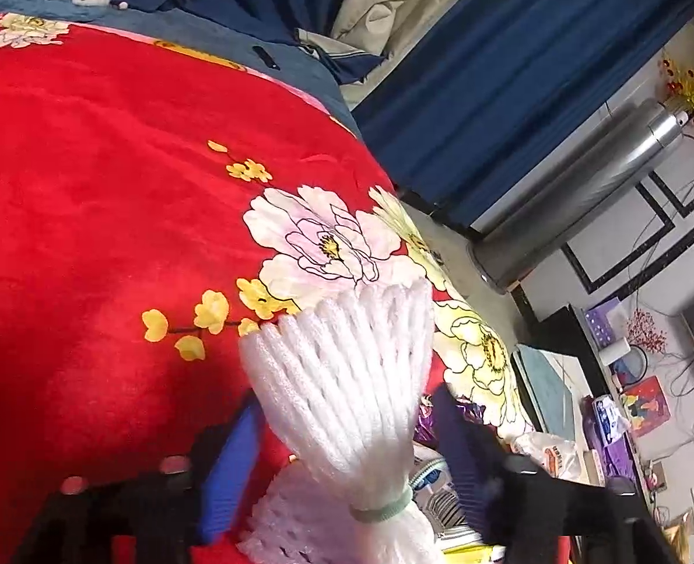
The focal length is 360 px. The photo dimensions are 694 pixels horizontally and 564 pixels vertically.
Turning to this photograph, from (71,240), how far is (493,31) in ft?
5.925

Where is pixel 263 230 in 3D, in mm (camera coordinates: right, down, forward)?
(-61, -38, 257)

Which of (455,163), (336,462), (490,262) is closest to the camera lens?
(336,462)

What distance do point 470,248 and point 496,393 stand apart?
2248 mm

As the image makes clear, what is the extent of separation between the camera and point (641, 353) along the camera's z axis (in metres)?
1.589

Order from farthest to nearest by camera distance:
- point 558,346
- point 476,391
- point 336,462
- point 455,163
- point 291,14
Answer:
1. point 455,163
2. point 558,346
3. point 291,14
4. point 476,391
5. point 336,462

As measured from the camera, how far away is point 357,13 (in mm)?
1088

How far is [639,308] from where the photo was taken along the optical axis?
167.7cm

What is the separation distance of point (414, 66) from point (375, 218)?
144.4 cm

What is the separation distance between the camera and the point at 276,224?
270 mm

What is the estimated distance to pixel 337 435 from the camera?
0.102m

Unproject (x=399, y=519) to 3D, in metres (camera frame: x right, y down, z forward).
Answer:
(0.018, 0.079, 0.100)

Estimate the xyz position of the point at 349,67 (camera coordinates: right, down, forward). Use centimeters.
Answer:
(1.2, -82.2, 120.1)

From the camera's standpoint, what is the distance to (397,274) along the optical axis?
32.7 centimetres

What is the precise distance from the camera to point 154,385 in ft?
0.449

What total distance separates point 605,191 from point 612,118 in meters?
0.542

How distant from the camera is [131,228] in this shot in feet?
0.574

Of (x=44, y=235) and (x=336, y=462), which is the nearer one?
(x=336, y=462)

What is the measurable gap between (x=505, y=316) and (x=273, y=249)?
7.246ft

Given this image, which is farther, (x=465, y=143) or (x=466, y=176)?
(x=466, y=176)

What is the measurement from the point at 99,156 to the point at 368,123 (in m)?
1.616

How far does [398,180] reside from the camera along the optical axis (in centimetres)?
196.9

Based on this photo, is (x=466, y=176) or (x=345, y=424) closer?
(x=345, y=424)
